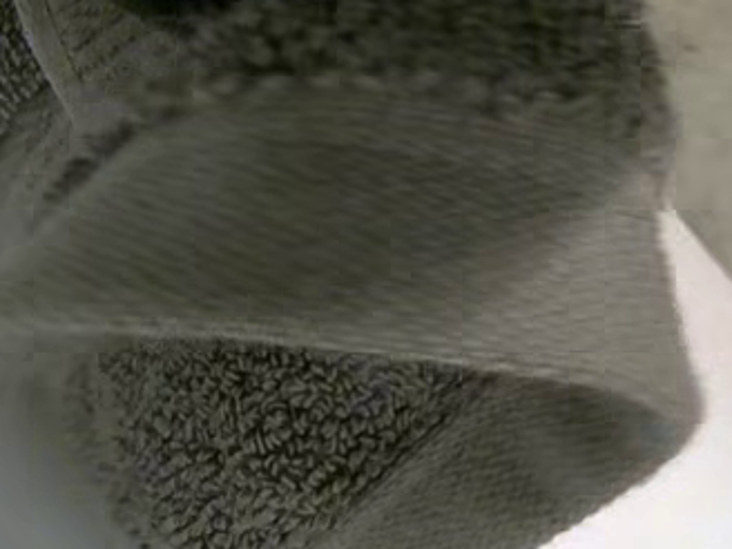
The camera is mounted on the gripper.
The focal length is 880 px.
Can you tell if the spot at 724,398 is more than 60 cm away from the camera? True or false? False
